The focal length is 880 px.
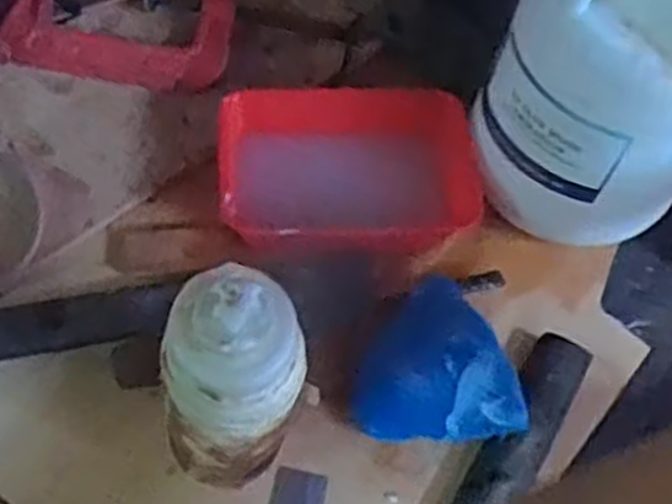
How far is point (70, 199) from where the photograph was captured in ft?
1.943

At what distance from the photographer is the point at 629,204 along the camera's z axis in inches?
22.37

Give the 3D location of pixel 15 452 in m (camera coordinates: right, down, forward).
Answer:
(-0.188, 0.118, 0.511)

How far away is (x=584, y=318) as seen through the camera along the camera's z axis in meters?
0.608

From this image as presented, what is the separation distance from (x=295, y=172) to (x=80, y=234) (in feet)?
0.501

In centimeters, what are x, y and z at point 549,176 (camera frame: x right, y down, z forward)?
(13.4, -4.8, 56.5)

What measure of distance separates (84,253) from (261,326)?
24.6cm

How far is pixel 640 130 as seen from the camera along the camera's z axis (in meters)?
0.510

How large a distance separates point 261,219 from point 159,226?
77mm

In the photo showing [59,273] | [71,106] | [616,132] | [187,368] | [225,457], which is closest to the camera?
[187,368]

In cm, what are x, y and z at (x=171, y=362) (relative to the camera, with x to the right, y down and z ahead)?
(-7.5, 5.0, 40.1)

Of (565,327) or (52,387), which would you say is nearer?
(52,387)

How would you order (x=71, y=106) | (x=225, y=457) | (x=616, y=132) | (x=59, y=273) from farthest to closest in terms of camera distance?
1. (x=71, y=106)
2. (x=59, y=273)
3. (x=616, y=132)
4. (x=225, y=457)

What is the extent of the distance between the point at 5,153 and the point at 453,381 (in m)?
0.343

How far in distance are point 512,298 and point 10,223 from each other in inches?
13.46

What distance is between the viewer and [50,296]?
1.876 ft

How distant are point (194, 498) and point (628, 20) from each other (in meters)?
0.365

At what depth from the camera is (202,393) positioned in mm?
392

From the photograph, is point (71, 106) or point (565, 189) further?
point (71, 106)

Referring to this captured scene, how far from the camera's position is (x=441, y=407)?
0.539 meters

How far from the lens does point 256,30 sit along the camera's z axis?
67.9cm

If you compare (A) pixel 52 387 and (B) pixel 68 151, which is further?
(B) pixel 68 151

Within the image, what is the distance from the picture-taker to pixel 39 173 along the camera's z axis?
0.597 meters
